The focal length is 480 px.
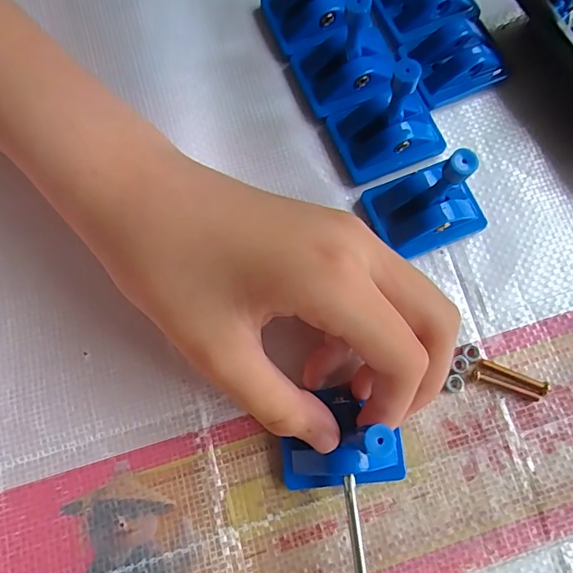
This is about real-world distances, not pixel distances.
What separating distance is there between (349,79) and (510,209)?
0.293 feet

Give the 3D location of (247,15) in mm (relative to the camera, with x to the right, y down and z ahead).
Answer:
(-19, -131, 230)

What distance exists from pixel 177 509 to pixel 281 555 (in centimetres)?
4.1

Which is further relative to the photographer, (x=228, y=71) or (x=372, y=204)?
(x=228, y=71)

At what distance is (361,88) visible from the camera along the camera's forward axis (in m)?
0.208

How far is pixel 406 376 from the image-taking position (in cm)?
14.3

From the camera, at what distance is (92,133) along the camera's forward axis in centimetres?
15.2

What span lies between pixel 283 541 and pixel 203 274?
4.06 inches

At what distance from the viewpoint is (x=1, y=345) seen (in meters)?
0.183

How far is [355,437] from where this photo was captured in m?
0.163

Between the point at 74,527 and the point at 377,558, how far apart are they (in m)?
0.108

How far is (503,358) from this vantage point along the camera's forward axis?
190 millimetres

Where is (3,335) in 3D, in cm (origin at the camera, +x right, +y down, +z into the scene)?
(-11.0, 1.9, 18.5)

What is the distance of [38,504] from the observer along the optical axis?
0.170 metres

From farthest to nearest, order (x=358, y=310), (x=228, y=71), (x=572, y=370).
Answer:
(x=228, y=71)
(x=572, y=370)
(x=358, y=310)

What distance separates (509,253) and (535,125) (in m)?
0.065

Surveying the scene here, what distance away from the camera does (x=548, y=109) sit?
22.1 cm

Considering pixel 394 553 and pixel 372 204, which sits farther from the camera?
pixel 372 204

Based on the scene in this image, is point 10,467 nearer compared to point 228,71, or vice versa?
point 10,467

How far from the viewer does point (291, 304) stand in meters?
0.134

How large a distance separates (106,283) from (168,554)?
10.1 cm

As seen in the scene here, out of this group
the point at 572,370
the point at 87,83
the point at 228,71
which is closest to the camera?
the point at 87,83

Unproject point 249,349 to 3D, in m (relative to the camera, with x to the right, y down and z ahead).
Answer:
(-0.011, 0.019, 0.144)
